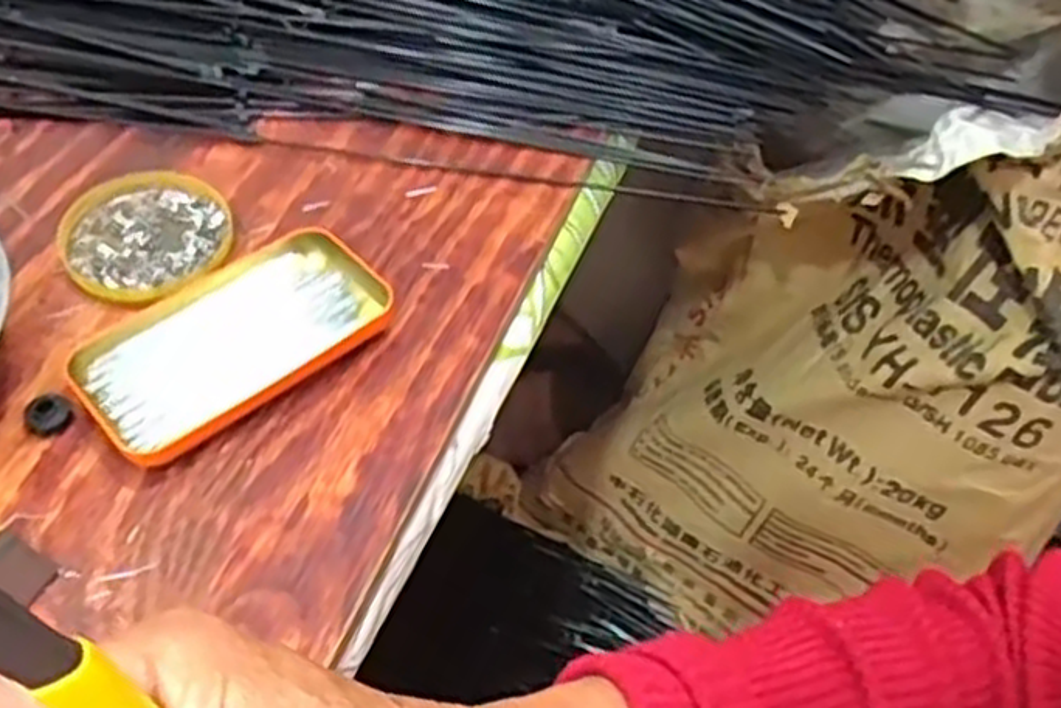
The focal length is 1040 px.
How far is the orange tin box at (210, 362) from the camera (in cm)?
49.6
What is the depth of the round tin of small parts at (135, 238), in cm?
53.8
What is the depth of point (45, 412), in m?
0.460
